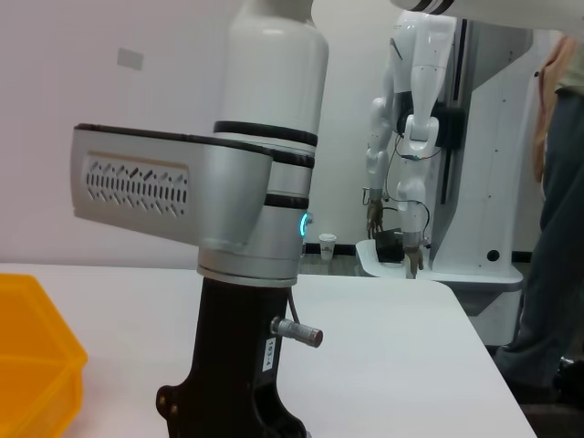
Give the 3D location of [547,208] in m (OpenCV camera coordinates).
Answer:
(0.723, -0.035, 1.544)

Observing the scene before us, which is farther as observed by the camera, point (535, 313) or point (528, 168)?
point (528, 168)

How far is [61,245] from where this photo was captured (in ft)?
2.371

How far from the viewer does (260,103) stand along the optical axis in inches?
10.54

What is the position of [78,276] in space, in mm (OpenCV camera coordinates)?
(-252, 68, 685)

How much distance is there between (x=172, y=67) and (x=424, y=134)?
1.204 meters

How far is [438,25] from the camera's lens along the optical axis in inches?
65.45

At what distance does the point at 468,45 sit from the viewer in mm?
1834

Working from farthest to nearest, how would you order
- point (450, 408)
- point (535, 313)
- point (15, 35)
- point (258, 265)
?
point (535, 313)
point (15, 35)
point (450, 408)
point (258, 265)

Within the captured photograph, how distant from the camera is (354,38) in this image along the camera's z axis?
8.098ft

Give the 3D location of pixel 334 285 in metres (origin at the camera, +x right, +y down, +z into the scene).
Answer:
(0.060, 0.078, 0.678)

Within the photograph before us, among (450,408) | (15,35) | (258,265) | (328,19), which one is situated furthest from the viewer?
(328,19)

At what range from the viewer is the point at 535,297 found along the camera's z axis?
1.536 meters

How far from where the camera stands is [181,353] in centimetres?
52.2

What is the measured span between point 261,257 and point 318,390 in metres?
0.245

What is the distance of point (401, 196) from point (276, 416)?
59.96 inches

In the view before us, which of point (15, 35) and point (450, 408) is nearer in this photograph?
point (450, 408)

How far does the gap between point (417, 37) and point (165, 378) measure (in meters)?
1.510

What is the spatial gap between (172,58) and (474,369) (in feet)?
1.542

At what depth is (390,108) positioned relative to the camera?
6.879 ft

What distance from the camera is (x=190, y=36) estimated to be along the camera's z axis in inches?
25.56

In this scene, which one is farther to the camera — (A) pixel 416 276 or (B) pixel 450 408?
(A) pixel 416 276

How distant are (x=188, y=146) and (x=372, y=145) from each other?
205.1cm
